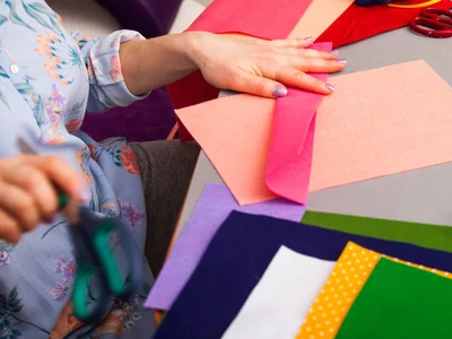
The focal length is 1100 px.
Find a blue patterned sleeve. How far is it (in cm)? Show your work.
Position in the image: (107, 71)
Endpoints: (107, 35), (107, 109)
Apparent size = 109 - 35 = 74 px
Actual size: about 9.2 cm
Depth = focal length * actual size / apparent size = 1100 * 9.2 / 74 = 136.8 cm
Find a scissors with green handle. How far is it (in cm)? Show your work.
Position in the image: (100, 259)
Endpoints: (20, 139), (106, 311)
Apparent size = sqrt((106 - 20)^2 + (311 - 139)^2) = 192 px
Actual size: about 18.4 cm
Depth = focal length * actual size / apparent size = 1100 * 18.4 / 192 = 105.4 cm
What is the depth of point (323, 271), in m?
1.04
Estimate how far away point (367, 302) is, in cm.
101.2
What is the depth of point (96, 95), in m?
1.38
